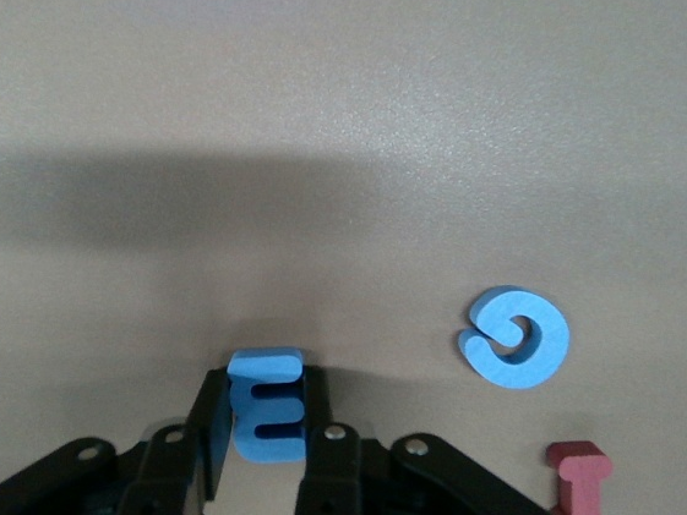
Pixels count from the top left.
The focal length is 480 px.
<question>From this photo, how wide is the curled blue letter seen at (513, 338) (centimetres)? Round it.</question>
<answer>3 centimetres</answer>
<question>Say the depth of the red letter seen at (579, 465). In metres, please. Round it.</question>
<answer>0.15 metres</answer>
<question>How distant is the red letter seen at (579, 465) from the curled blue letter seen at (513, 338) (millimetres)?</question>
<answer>48 millimetres</answer>
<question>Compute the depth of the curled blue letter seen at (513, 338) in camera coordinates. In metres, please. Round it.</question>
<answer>0.15 metres</answer>
